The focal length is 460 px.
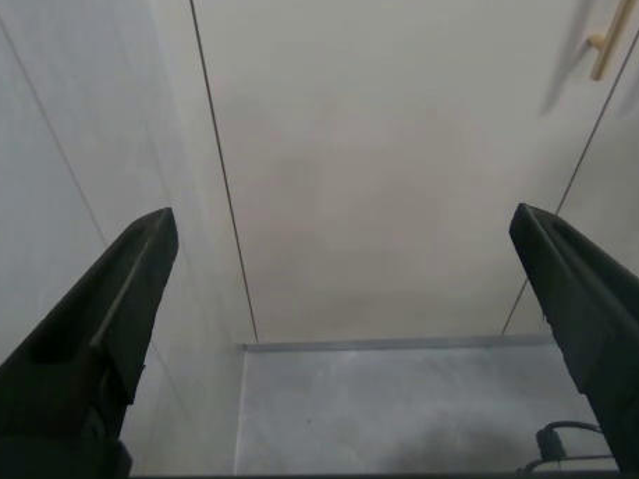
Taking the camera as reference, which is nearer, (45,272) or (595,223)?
(45,272)

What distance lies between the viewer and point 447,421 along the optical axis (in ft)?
2.515

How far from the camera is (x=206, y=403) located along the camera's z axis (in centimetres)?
55.1

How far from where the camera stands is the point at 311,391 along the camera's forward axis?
798 millimetres

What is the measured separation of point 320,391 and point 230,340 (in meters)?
0.202

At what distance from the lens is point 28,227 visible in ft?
0.637

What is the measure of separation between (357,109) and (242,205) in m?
0.177

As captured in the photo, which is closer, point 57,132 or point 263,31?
point 57,132

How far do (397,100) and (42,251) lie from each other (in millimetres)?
338

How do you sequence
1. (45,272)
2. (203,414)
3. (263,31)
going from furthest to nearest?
(203,414), (263,31), (45,272)

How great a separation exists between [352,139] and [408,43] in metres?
0.109

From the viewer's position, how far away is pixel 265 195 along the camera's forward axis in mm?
524

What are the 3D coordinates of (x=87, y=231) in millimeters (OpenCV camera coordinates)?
(-126, -4, 247)

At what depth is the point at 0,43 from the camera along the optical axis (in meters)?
0.178

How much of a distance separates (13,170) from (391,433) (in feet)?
2.326

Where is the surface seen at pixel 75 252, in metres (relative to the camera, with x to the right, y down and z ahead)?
(-0.126, 0.007, 0.233)

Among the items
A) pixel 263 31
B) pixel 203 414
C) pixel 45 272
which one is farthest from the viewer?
pixel 203 414

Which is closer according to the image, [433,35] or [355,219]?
[433,35]

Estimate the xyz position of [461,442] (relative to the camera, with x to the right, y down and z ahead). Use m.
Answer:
(0.232, 0.331, 0.742)

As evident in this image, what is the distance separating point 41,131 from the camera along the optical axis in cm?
20.4

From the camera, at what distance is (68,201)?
0.746 ft

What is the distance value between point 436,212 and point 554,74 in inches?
7.48

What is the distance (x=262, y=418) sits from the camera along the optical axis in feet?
2.506
